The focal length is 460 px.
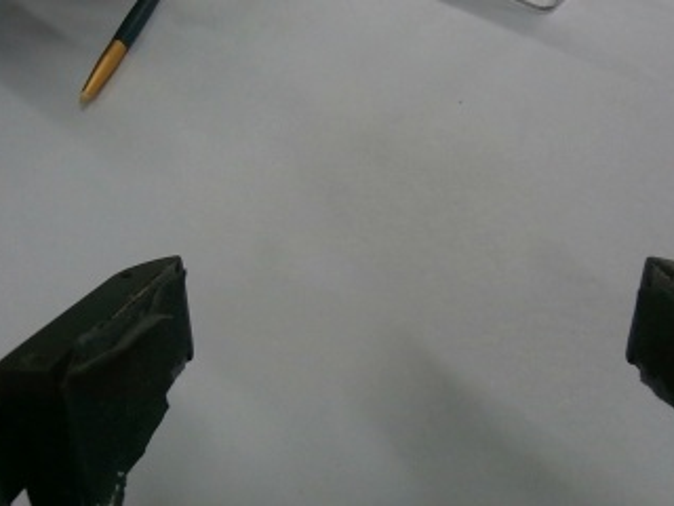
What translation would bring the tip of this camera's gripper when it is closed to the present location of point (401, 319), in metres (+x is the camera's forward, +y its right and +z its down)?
(0.040, 0.006, 0.014)

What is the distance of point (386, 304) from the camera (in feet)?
0.507

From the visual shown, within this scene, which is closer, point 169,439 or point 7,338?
point 169,439

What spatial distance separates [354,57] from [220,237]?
0.111 metres

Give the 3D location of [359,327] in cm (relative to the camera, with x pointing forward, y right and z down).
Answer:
(15.1, 0.8, 2.5)

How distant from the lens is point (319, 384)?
143 mm

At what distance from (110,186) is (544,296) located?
17.2 centimetres

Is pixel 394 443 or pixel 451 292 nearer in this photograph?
pixel 394 443

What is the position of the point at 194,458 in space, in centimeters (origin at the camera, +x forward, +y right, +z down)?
(13.6, -4.1, 6.0)

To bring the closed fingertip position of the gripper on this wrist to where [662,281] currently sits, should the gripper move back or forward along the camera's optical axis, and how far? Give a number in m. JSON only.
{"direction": "back", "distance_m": 0.035}

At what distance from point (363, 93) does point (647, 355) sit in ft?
0.526

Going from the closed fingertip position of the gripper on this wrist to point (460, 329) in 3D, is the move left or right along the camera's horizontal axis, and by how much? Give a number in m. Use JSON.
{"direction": "right", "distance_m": 0.025}

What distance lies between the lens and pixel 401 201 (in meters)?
0.175

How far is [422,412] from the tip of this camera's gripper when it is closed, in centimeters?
4.7

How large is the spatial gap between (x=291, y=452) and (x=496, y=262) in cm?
9.2

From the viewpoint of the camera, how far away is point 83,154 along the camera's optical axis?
0.656 ft

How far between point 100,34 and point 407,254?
0.200 m

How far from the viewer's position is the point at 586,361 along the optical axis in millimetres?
139

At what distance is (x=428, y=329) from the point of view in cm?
14.9

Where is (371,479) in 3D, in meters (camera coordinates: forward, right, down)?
(0.128, 0.010, 0.064)

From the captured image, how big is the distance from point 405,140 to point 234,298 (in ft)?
0.309

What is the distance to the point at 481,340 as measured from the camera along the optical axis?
5.72 inches

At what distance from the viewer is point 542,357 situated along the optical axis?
0.461 ft

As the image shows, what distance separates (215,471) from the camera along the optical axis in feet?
0.438

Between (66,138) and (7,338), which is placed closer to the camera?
(7,338)

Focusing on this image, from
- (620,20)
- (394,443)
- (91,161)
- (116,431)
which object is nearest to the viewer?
(116,431)

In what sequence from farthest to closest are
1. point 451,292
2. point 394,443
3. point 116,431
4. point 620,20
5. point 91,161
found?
point 620,20, point 91,161, point 451,292, point 394,443, point 116,431
